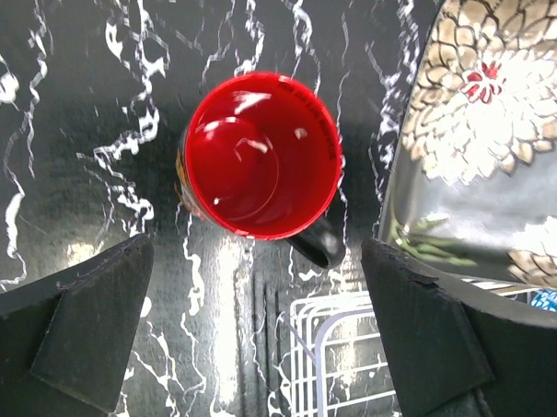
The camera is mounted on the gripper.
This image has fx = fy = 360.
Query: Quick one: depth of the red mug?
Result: Roughly 31.1 cm
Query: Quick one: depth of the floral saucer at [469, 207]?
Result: Roughly 25.9 cm
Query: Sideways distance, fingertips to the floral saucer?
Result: Right 15.1 cm
